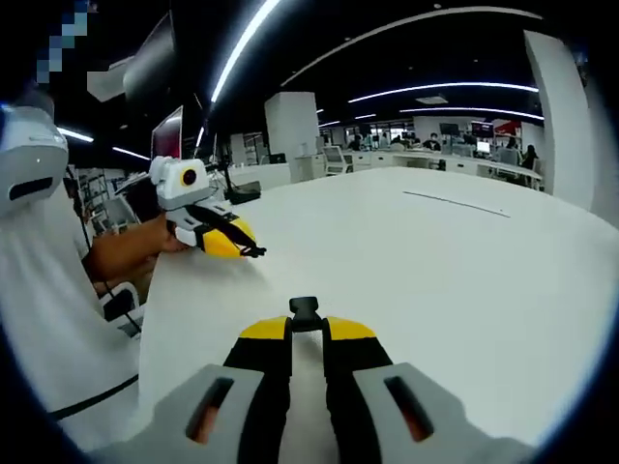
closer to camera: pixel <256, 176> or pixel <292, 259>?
Pixel <292, 259>
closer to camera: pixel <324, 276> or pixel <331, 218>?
Pixel <324, 276>
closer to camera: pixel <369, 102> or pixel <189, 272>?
Pixel <189, 272>
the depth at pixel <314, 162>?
155 in
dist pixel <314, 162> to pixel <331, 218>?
151 in
